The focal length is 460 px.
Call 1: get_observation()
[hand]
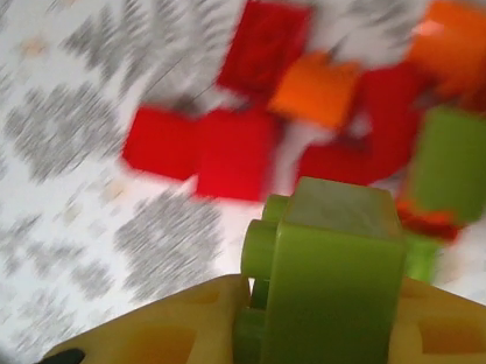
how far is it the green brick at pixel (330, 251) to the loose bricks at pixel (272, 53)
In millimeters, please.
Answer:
157
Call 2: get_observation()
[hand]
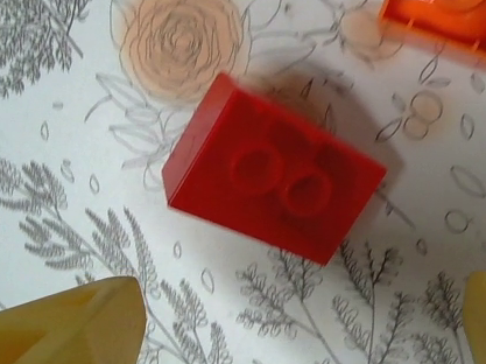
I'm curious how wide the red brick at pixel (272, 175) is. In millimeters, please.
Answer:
32
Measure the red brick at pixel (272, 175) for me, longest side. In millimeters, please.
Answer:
50
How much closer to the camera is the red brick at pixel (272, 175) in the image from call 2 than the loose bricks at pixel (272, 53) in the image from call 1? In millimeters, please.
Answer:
105
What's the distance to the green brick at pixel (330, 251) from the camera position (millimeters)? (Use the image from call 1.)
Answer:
67
